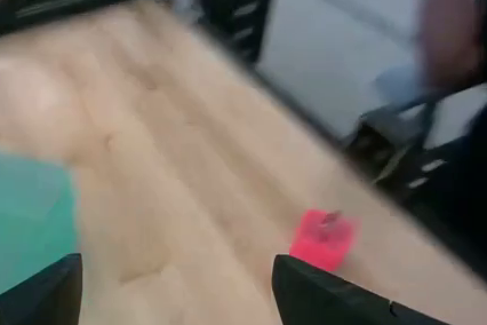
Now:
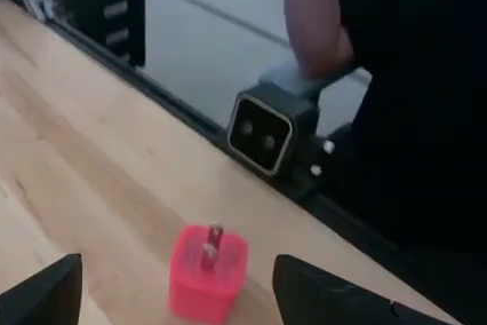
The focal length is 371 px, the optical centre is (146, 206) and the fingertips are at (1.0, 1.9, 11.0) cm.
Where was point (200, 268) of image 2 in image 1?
[318, 240]
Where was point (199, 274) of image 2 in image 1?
[317, 243]
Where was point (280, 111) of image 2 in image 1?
[392, 137]
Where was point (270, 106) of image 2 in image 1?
[384, 132]
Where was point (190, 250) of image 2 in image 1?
[311, 226]
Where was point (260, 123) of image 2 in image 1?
[375, 140]
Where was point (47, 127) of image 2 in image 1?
[195, 117]
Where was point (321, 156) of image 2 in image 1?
[425, 171]
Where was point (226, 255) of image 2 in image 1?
[336, 233]
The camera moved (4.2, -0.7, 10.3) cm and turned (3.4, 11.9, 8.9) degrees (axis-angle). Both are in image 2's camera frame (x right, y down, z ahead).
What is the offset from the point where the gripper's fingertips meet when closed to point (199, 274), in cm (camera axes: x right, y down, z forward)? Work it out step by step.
In image 1: (317, 243)
Lens distortion: small
Corrected for the turn = (317, 243) rotated by (-3.4, -11.9, -8.9) degrees = (236, 242)
Parallax in x = 236 - 199 = 37 px
Pixels from centre = 236 - 146 = 90 px
Depth = (focal length * move right - pixels from centre * move ahead) / parallax = (371 * 4.2 - 90 * 10.3) / 37 = (1558.2 - 927) / 37 = 631.2 / 37 = 17.1 cm
Right of the camera = (x - centre x) * depth / focal length = (199 - 146) * 17.1 / 371 = 2.4 cm
Down from the camera = (y - centre y) * depth / focal length = (274 - 206) * 17.1 / 371 = 3.1 cm
Offset = (right, down, depth) - fingertips = (2.4, 3.1, 17.1) - (1.0, 1.9, 11.0) = (1.4, 1.2, 6.1) cm
Would the fingertips close on that exact spot? no
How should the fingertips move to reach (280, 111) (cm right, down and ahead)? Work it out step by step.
In image 1: (392, 137)
Lens distortion: small, but the shift is too small to rely on once the turn is undone
Depth ~ 21.7 cm
Right of the camera = (x - centre x) * depth / focal length = (280 - 146) * 21.7 / 371 = 7.8 cm
Down from the camera = (y - centre y) * depth / focal length = (111 - 206) * 21.7 / 371 = -5.6 cm
Offset = (right, down, depth) - fingertips = (7.8, -5.6, 21.7) - (1.0, 1.9, 11.0) = (6.8, -7.5, 10.7) cm
Would the fingertips close on that exact spot? no
